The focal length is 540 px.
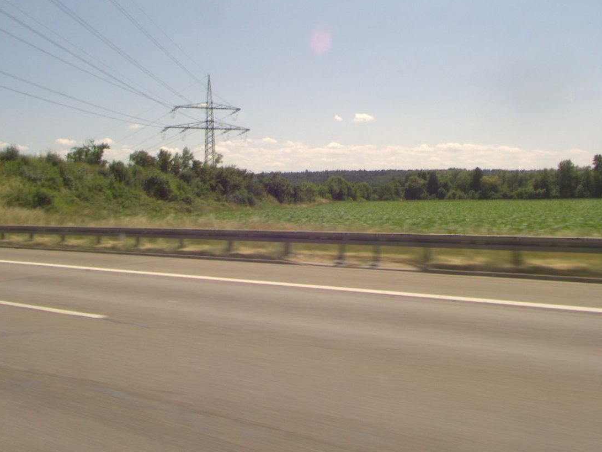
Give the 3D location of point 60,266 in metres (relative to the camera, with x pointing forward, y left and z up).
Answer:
(14.50, 6.49, -1.03)

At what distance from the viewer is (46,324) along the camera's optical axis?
23.3ft

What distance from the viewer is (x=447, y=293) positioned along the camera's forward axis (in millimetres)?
9595

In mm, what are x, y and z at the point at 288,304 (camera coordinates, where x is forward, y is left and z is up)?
(8538, 199, -1175)

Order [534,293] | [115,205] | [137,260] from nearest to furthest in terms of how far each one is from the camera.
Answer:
[534,293], [137,260], [115,205]

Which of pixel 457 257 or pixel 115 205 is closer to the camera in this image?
pixel 457 257

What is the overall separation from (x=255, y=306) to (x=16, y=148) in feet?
158

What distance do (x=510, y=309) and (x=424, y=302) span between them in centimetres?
126

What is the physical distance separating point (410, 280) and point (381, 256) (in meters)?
5.81

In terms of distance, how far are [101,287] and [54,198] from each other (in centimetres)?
3433

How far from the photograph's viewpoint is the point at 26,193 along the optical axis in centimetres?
3863

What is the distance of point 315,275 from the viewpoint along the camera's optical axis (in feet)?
39.9

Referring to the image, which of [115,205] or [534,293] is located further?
[115,205]

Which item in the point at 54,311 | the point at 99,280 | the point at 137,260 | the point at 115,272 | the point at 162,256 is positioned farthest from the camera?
the point at 162,256

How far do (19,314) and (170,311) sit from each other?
213 cm

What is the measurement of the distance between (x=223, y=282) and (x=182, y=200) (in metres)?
54.7

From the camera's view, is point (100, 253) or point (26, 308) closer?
point (26, 308)

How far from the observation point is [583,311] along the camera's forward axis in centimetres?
789

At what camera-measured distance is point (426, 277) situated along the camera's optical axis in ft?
38.6

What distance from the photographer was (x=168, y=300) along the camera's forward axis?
8916 millimetres

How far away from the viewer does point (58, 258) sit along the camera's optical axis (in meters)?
16.2

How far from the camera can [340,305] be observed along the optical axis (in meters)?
8.50

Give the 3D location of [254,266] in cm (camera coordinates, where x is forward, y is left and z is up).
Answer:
(1415, 123, -100)
